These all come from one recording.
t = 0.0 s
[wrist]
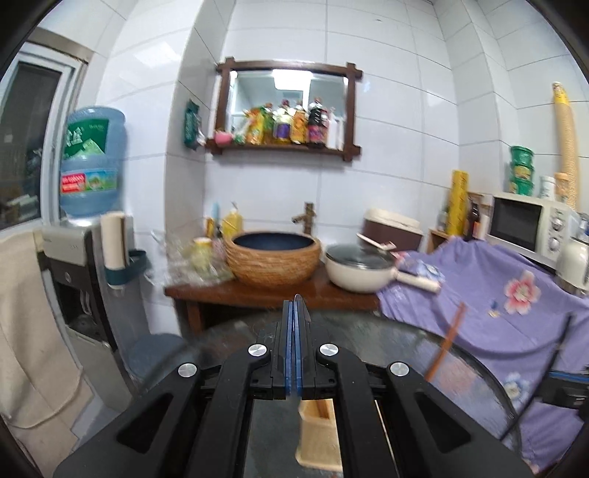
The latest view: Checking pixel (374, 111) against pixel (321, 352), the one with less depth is pixel (321, 352).
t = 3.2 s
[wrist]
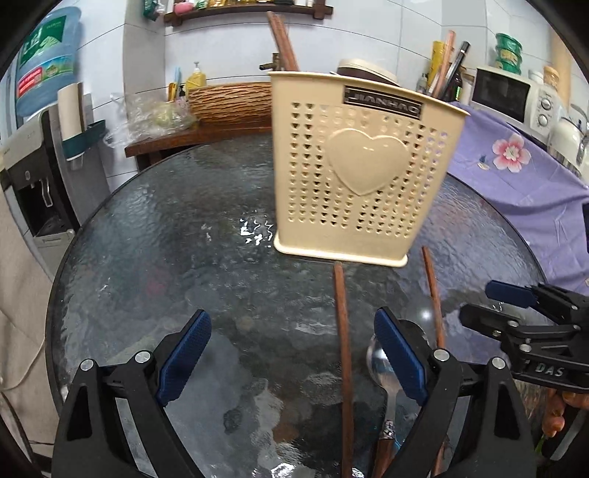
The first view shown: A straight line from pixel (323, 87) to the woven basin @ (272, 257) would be 37.2 inches long.
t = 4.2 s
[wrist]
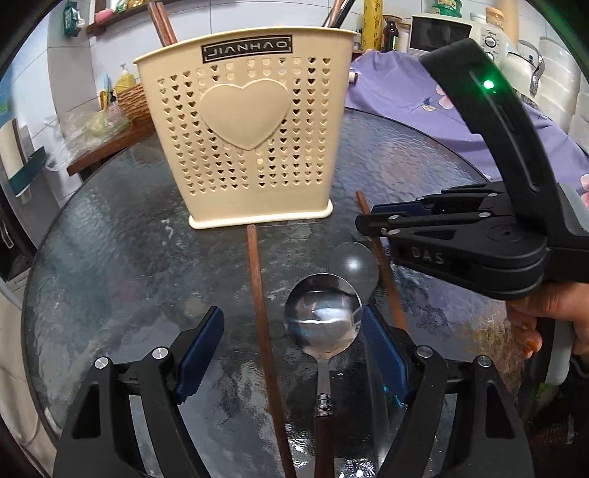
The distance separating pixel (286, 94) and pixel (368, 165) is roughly 7.6 inches.
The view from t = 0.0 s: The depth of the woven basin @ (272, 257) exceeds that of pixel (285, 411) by 16.6 inches.
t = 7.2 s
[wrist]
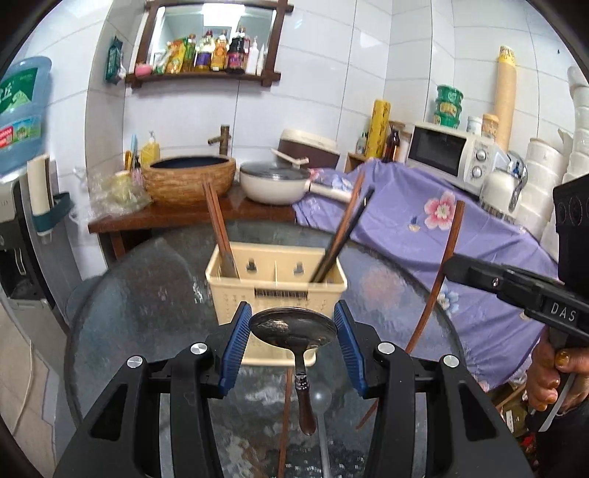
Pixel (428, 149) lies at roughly 33.5 inches from the camera.
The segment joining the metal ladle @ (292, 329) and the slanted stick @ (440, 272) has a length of 4.4 inches.
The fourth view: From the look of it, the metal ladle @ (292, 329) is 4.3 inches from the camera.
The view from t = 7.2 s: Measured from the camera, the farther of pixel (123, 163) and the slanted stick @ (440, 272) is pixel (123, 163).
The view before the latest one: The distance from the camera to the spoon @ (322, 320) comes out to 4.6 inches.
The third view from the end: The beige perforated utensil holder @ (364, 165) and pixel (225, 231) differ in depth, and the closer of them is the beige perforated utensil holder @ (364, 165).
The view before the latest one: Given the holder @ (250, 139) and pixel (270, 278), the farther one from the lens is pixel (270, 278).
